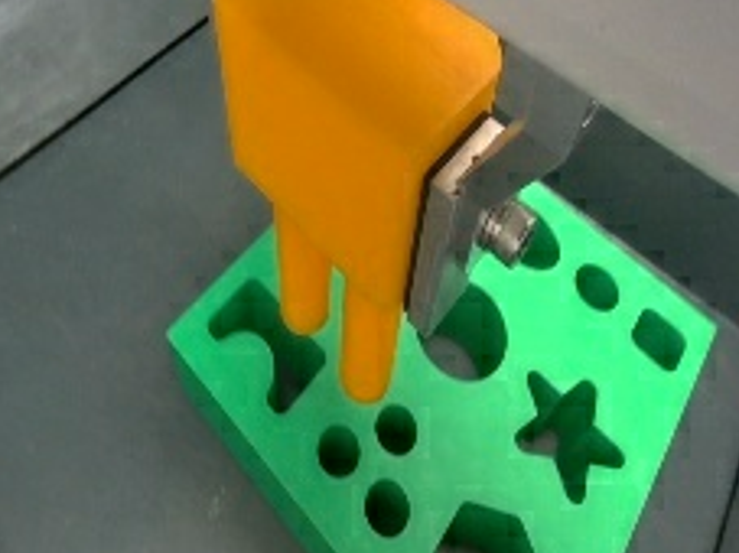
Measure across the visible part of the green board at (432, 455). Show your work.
True span ≈ 24.4 cm
Opposite edges: (310, 549), (660, 283)
Span in pixels = √((660 − 310)² + (549 − 283)²) = 440 px
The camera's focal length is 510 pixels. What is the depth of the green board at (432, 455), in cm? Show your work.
Distance from the camera = focal length × true span ÷ span in pixels = 510 × 24.4 ÷ 440 = 28.3 cm
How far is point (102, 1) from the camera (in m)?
0.430
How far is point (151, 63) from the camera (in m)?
0.457
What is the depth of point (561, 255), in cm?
31.7
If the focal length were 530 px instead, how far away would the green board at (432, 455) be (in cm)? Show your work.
Distance from the camera = focal length × true span ÷ span in pixels = 530 × 24.4 ÷ 440 = 29.4 cm
